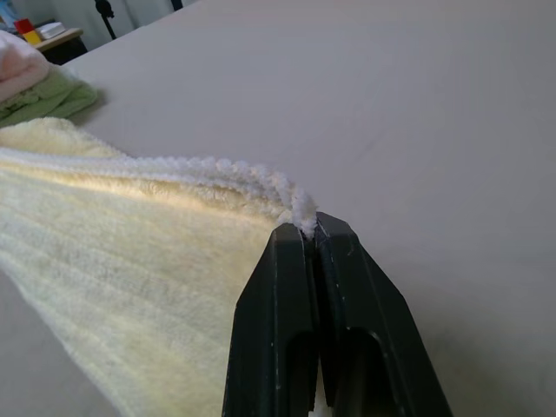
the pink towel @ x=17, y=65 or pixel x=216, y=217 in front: pixel x=216, y=217
